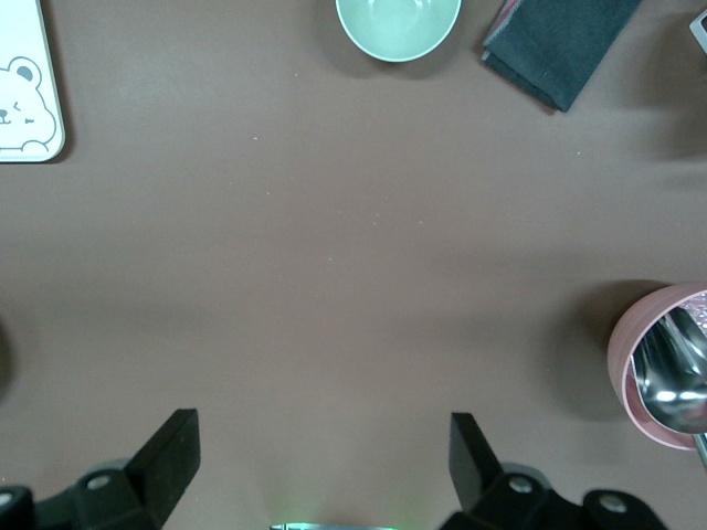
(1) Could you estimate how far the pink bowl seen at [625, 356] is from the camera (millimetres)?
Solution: 457 millimetres
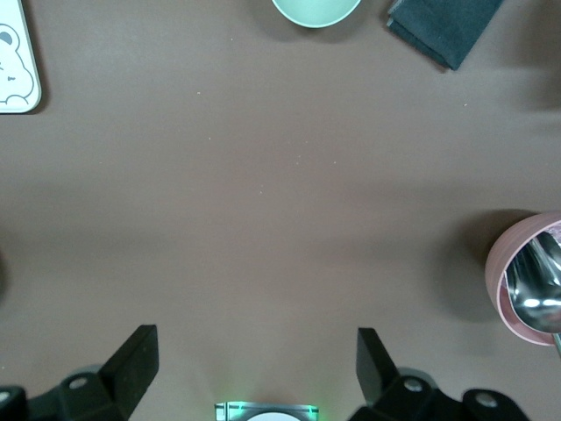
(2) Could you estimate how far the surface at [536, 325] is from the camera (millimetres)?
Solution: 475 millimetres
